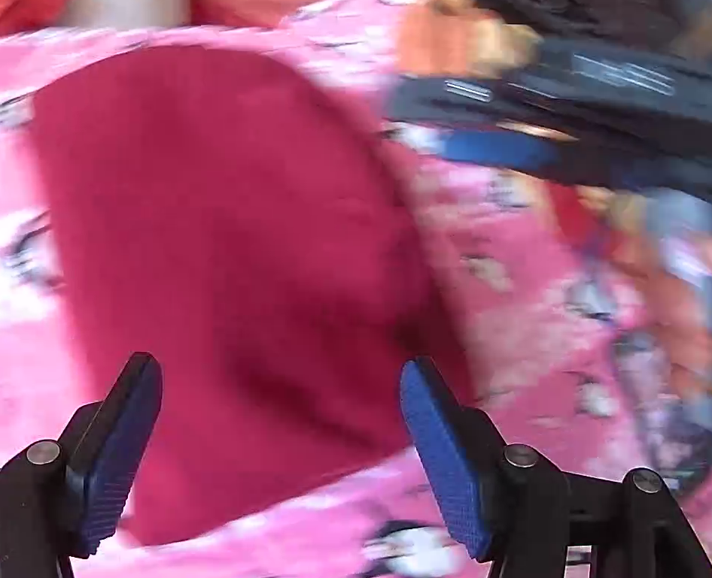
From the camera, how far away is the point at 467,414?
9.6cm

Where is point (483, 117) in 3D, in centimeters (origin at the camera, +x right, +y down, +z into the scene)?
(4.4, -5.6, 14.3)

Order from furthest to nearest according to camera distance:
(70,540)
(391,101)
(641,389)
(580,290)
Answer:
(580,290) → (641,389) → (391,101) → (70,540)

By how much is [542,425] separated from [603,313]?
0.534 ft

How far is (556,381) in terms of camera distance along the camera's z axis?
0.33 m

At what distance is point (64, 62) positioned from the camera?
0.30 meters

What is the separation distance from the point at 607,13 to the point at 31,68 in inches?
41.63

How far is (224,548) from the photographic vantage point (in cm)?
18.0

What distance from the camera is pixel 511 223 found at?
0.42 m

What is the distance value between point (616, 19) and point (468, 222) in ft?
2.65

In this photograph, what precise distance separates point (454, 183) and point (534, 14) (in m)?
0.85

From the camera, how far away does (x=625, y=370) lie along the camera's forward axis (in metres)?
0.36

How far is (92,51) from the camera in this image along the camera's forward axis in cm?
31.7

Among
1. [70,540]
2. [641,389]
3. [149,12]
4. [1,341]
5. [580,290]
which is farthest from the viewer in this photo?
[149,12]

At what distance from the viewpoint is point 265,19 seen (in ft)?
2.34

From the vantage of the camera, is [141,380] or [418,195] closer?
[141,380]

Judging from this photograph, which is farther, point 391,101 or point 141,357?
point 391,101

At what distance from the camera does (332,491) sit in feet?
0.68

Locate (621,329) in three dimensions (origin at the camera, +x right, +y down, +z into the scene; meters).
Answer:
(0.253, 0.042, 0.387)

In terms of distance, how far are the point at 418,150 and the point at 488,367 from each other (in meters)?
0.18

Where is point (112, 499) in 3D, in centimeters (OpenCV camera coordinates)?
(-4.4, 4.2, 7.3)

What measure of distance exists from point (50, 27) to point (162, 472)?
0.62 m

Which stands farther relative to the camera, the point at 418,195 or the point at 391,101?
the point at 418,195
